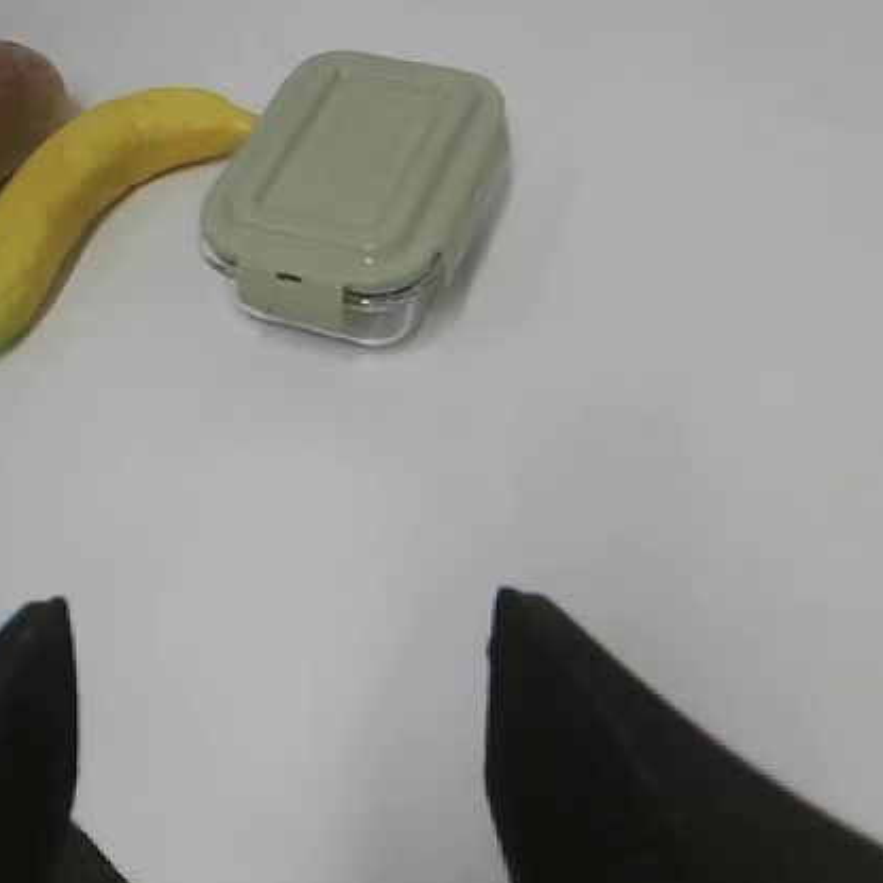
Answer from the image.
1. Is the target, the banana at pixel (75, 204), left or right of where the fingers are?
left
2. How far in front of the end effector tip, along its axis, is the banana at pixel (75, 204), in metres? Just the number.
0.392
